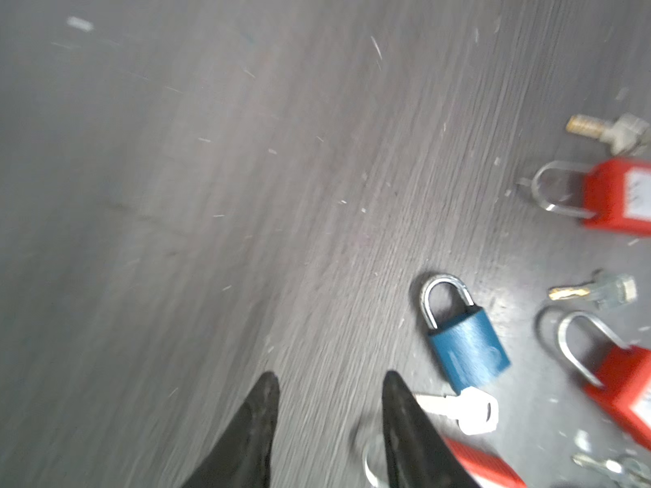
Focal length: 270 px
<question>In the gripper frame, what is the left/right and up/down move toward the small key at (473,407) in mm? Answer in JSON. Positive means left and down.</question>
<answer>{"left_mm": -92, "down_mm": 79}</answer>
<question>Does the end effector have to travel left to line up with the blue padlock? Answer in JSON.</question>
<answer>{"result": false}</answer>
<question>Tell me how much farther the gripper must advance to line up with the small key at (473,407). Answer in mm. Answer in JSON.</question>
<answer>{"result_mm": 44}</answer>
